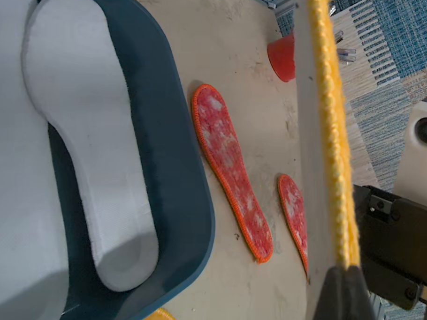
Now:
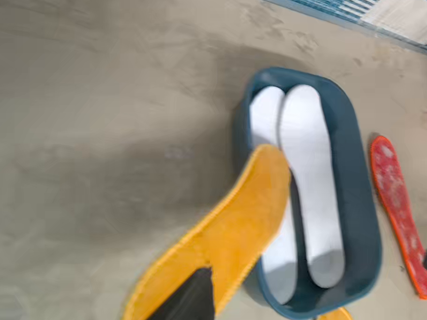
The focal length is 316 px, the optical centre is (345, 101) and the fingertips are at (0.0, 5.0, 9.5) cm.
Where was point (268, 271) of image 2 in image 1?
out of view
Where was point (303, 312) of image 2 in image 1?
out of view
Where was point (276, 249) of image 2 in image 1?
[20, 260]
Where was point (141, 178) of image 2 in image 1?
out of view
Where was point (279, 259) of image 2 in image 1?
[30, 274]
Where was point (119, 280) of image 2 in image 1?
out of view
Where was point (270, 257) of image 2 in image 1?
[4, 278]
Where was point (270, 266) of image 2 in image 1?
[4, 292]
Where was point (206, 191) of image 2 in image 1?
out of view
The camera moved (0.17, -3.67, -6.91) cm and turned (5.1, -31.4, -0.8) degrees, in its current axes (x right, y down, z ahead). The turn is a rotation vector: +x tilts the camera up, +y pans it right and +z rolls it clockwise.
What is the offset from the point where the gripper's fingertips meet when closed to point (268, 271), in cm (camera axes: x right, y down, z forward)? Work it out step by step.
Match in image 1: out of view, so can't triangulate
Depth by eye ≈ 31.5 cm
Right of the camera ≈ -7.7 cm
Down from the camera ≈ 15.9 cm
From the fingertips = (right, down, depth) - fingertips = (-7.7, 15.9, 31.5) - (0.0, 5.0, 9.5) = (-7.7, 10.9, 22.0) cm
Between the fingers? no
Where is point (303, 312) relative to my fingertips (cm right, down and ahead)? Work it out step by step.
Match in image 1: out of view, so can't triangulate
Depth by eye ≈ 29.1 cm
Right of the camera ≈ -3.9 cm
Down from the camera ≈ 18.3 cm
From the fingertips = (right, down, depth) - fingertips = (-3.9, 18.3, 29.1) - (0.0, 5.0, 9.5) = (-3.9, 13.3, 19.6) cm
Between the fingers? no
